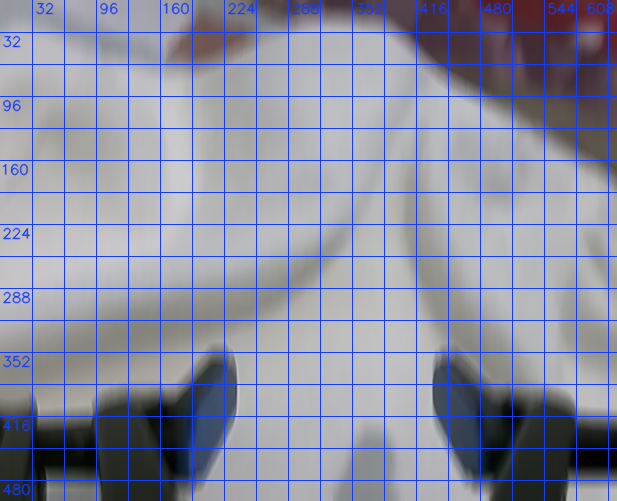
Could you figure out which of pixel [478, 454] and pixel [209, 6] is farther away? pixel [209, 6]
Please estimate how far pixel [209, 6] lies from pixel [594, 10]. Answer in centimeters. 26.5 cm
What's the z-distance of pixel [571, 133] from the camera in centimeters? 42.9 cm
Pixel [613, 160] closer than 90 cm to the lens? yep
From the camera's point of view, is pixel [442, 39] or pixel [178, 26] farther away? pixel [442, 39]
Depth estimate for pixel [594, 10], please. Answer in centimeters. 36.1 cm
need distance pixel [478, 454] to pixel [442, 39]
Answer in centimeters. 35.4 cm
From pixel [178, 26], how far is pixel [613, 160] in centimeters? 34.5 cm
